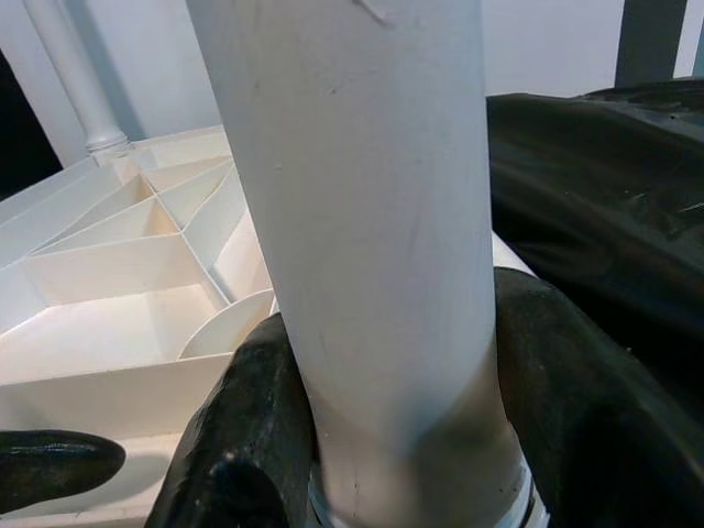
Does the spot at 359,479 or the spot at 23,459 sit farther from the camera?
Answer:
the spot at 23,459
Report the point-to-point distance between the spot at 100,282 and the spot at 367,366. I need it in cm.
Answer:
about 29.7 centimetres
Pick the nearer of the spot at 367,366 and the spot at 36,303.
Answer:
the spot at 367,366
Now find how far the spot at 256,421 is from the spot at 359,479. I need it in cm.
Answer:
about 2.3 centimetres
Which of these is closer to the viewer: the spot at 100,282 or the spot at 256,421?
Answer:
the spot at 256,421
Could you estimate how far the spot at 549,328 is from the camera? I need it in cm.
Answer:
about 6.7 centimetres
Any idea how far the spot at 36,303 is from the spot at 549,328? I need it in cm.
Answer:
about 33.4 centimetres
